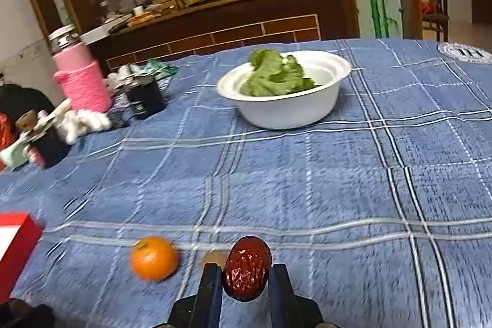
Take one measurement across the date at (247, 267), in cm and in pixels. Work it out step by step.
Actual size ≈ 2.8 cm
Endpoints: (238, 300), (256, 237)
Size in pixels = √((256 - 238)² + (300 - 237)²) = 66 px
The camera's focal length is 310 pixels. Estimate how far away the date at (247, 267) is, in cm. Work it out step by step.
Distance from the camera = focal length × actual size / size in pixels = 310 × 2.8 / 66 = 13.2 cm
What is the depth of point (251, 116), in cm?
32.6
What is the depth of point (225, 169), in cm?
29.4
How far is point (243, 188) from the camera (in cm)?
26.5
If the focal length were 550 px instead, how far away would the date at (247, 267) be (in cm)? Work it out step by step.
Distance from the camera = focal length × actual size / size in pixels = 550 × 2.8 / 66 = 23.3 cm
